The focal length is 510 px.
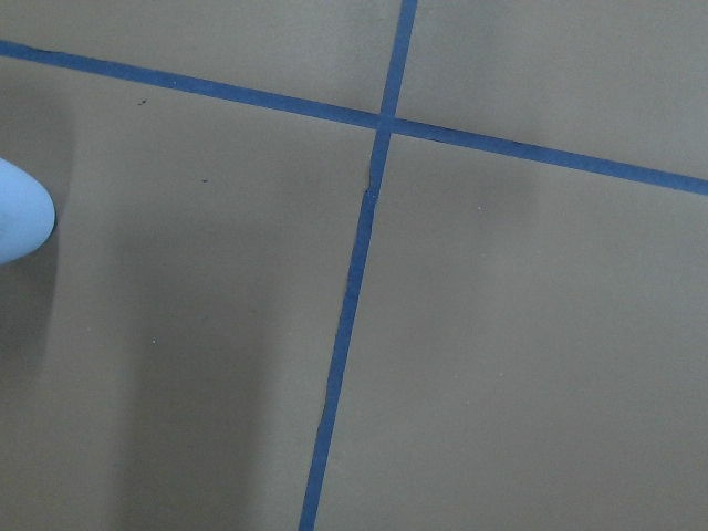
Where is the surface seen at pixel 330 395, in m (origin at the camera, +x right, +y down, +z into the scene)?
(-0.017, 0.089, 0.346)

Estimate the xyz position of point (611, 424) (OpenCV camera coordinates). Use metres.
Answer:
(0.176, 0.110, 0.352)

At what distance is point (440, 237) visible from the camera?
0.345 metres

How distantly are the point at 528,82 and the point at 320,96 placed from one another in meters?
0.140

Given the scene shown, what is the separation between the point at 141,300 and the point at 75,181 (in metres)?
0.089

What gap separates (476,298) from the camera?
34.7cm

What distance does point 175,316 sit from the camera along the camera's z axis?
13.47 inches

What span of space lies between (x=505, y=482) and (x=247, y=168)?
27.6 cm

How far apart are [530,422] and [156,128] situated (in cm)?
32.0

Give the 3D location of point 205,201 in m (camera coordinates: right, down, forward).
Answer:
(-0.100, -0.041, 0.340)

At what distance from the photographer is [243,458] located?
1.136 feet

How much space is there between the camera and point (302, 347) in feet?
1.132

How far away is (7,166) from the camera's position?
11.91 inches

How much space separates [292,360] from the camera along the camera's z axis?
345 mm

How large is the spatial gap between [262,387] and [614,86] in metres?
0.312

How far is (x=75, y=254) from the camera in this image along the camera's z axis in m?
0.339

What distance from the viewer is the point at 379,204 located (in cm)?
34.3

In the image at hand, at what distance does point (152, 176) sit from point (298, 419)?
0.622 ft
